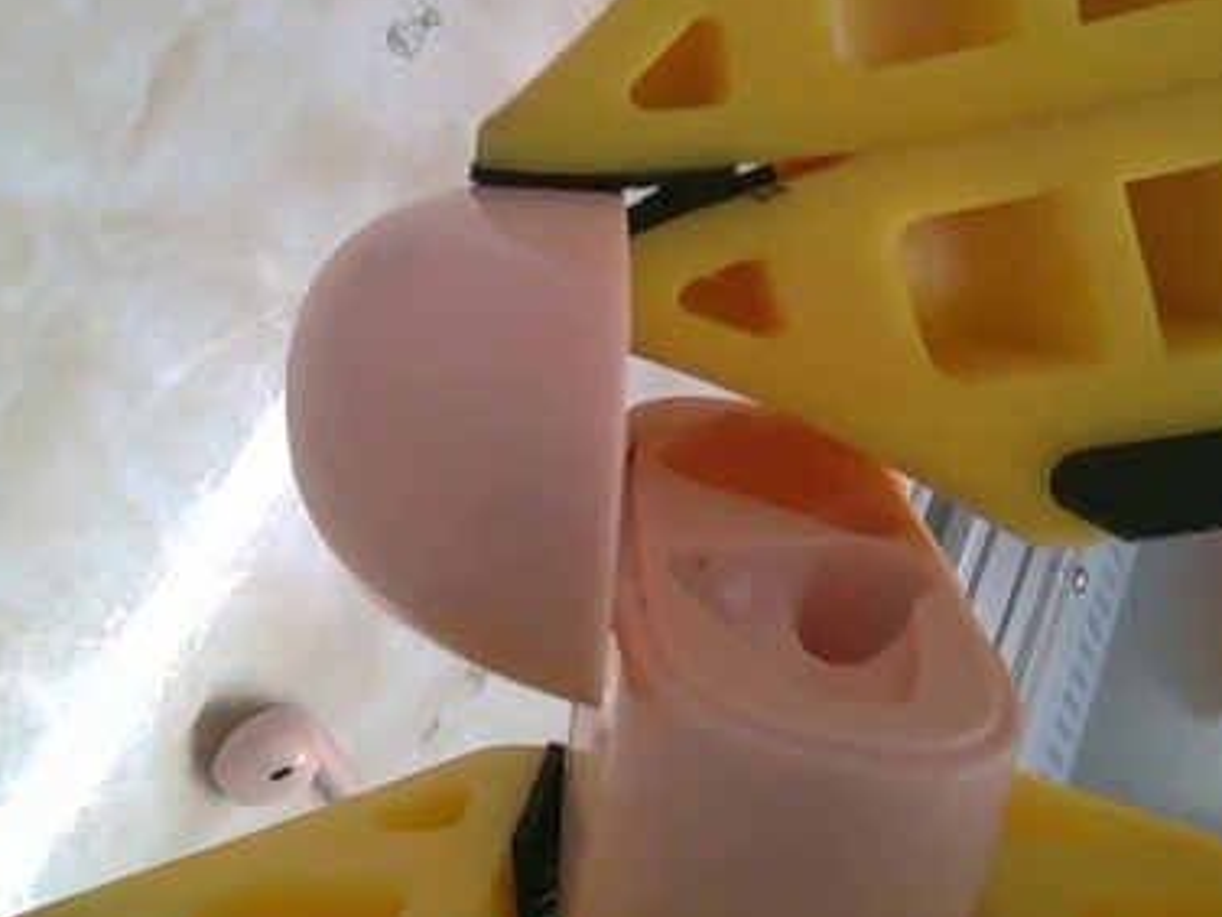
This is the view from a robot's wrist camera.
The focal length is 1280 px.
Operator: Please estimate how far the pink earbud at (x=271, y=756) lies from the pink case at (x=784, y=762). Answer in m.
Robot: 0.180 m
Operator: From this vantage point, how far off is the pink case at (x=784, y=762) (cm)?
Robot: 5.7 cm
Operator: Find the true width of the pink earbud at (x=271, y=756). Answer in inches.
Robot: 0.6 in
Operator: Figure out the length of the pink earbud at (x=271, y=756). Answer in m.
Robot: 0.021 m
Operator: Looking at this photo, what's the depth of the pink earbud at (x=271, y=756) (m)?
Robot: 0.211 m
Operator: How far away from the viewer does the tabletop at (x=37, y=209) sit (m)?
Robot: 0.187 m
